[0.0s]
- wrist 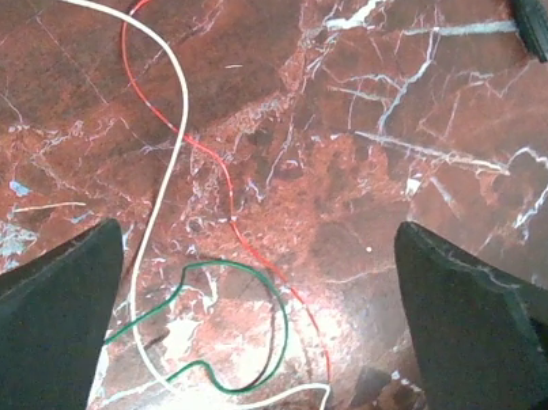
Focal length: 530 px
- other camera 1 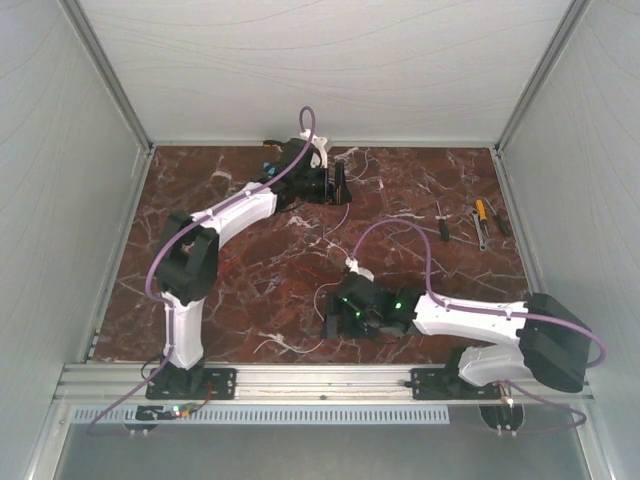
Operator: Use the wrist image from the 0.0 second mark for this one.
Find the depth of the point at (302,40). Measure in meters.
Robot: roughly 0.297 m
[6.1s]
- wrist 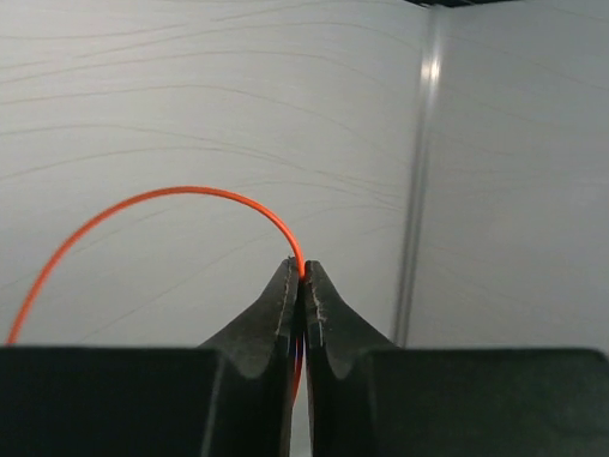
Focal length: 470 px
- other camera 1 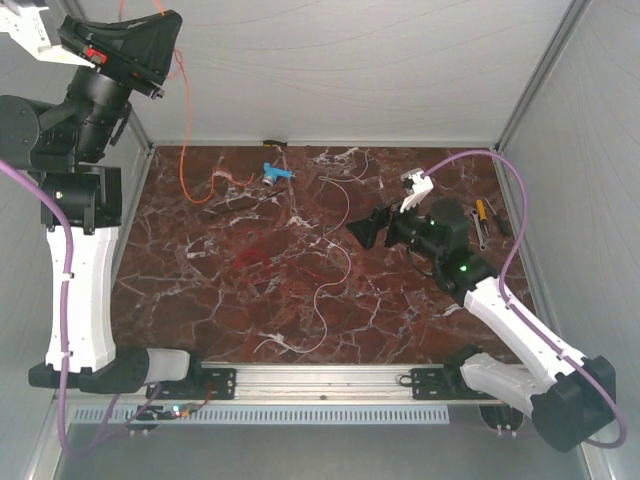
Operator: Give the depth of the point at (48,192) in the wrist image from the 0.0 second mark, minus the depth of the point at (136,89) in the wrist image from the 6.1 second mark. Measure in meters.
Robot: -0.309 m
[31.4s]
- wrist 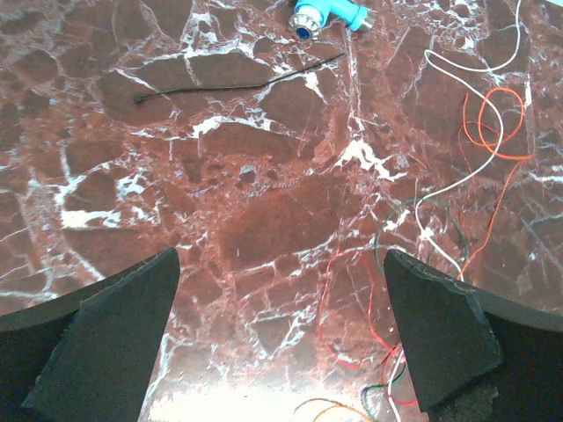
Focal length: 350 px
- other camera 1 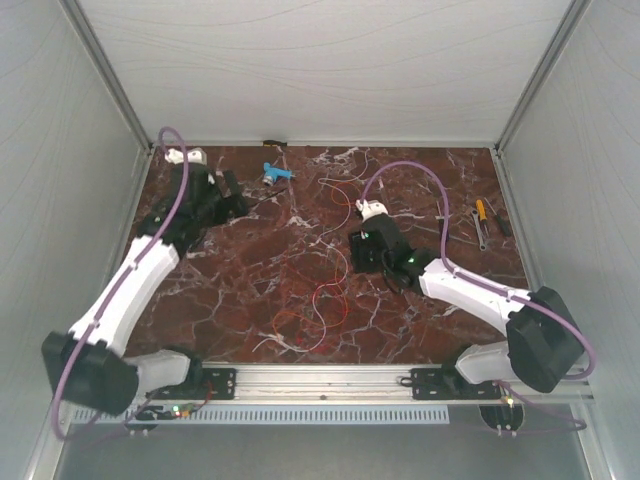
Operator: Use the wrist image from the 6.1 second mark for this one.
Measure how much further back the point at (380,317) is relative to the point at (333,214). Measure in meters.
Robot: roughly 0.203 m
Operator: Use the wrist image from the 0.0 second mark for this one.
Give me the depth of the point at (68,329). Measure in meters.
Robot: roughly 0.112 m
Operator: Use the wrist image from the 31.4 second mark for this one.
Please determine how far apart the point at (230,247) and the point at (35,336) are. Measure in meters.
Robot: roughly 0.290 m
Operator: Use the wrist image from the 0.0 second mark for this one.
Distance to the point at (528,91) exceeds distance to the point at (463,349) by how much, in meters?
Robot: roughly 0.281 m
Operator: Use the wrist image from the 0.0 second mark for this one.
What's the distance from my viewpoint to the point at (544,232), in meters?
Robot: roughly 0.404 m
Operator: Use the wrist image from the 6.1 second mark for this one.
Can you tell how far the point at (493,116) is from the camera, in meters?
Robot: roughly 0.849 m
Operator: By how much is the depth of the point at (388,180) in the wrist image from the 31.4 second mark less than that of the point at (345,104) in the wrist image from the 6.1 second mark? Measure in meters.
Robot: 0.373 m
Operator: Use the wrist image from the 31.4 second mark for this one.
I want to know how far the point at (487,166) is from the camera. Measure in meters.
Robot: roughly 0.453 m
